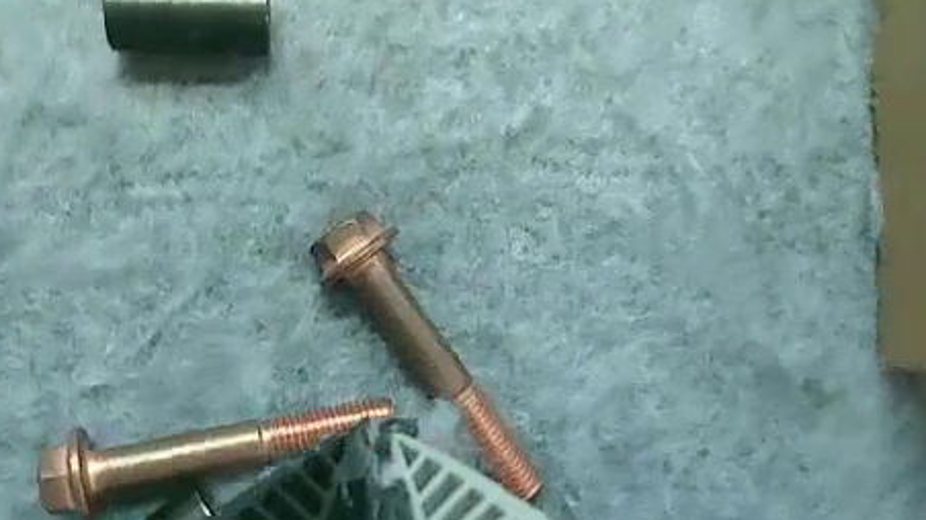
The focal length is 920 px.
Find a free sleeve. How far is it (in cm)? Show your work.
Position in the image: (187, 13)
Endpoints: (104, 11), (270, 17)
Size in pixels = √((270 − 104)² + (17 − 11)²) = 166 px
Real size ≈ 3.5 cm
Depth = focal length × real size / size in pixels = 920 × 3.5 / 166 = 19.4 cm
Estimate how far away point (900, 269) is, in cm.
21.6
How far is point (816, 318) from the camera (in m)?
0.23
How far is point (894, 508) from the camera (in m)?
0.23
